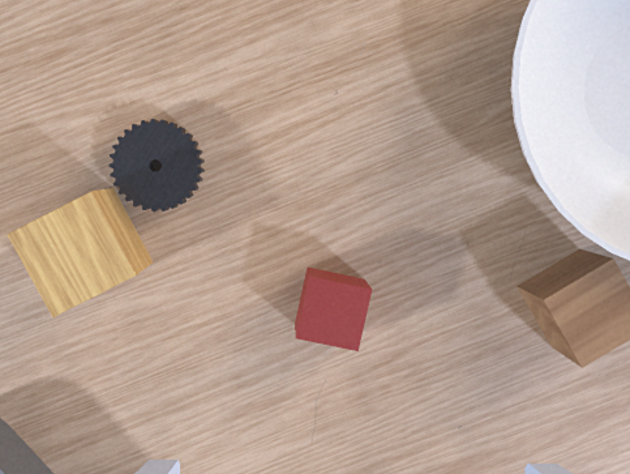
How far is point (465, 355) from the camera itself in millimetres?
402

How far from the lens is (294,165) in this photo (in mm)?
387

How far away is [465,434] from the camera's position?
0.407 meters

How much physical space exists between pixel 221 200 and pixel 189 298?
5.7 cm

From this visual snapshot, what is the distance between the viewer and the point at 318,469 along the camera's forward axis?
405 mm

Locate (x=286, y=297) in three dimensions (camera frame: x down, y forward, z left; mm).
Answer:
(33, 394, 16)

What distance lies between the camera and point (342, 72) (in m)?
0.383

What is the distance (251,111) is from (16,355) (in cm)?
18.7

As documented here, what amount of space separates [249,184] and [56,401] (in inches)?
6.38

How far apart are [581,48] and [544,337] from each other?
0.525ft

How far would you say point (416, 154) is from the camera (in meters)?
0.389

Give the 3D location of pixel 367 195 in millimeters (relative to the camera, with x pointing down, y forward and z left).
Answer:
(-23, 390, -29)

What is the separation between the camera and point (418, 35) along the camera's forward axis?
0.383m

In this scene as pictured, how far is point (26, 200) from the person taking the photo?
0.382 meters
